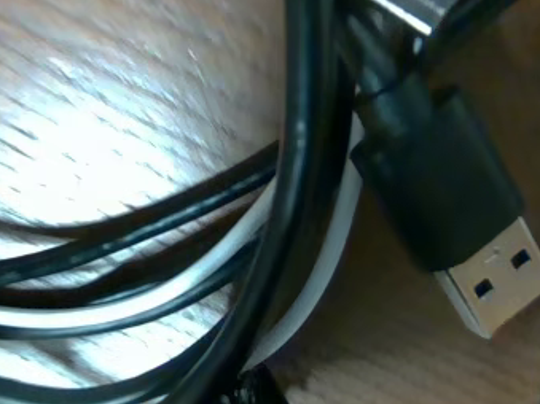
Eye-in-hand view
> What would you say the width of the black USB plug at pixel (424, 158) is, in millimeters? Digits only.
17
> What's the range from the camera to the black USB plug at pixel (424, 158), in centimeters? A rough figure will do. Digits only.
7
